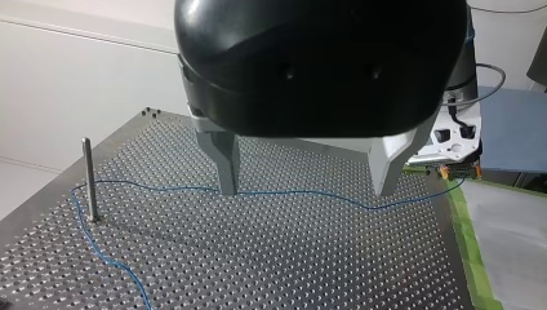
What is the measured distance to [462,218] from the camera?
0.86 meters

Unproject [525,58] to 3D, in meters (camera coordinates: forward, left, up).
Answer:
(1.353, -0.854, 0.374)

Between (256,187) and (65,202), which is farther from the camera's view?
(256,187)

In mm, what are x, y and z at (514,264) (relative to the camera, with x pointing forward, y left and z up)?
(759, -455, -187)

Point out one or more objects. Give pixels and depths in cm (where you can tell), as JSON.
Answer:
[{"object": "blue cable", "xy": [303, 191]}, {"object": "perforated table", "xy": [289, 257], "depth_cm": 67.1}, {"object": "upright post", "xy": [89, 178], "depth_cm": 63.8}]

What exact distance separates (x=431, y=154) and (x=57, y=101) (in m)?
1.61

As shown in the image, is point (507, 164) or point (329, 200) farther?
point (507, 164)

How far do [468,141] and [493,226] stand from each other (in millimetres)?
373

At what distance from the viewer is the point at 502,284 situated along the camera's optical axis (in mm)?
695

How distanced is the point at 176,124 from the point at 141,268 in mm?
515

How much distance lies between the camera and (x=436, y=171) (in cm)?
102.8

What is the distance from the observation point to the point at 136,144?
921mm

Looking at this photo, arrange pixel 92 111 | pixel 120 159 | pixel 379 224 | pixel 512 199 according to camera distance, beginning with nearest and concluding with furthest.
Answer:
pixel 379 224
pixel 120 159
pixel 512 199
pixel 92 111

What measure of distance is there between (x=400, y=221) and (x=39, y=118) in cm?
163.8

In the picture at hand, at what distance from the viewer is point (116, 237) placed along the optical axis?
65.3 cm

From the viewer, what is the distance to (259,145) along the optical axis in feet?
3.31

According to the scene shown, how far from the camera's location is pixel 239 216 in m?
0.75

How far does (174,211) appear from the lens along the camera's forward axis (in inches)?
28.82
